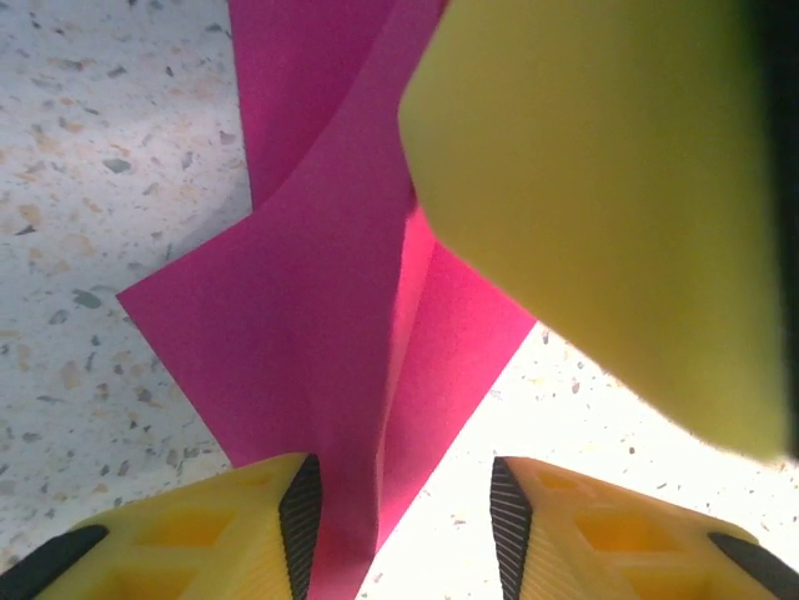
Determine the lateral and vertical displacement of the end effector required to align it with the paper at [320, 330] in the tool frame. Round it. Left: 2cm, up: 3cm.
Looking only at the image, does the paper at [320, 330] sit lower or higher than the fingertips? Higher.
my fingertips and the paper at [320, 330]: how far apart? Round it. Approx. 3cm.
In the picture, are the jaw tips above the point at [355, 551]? Yes.
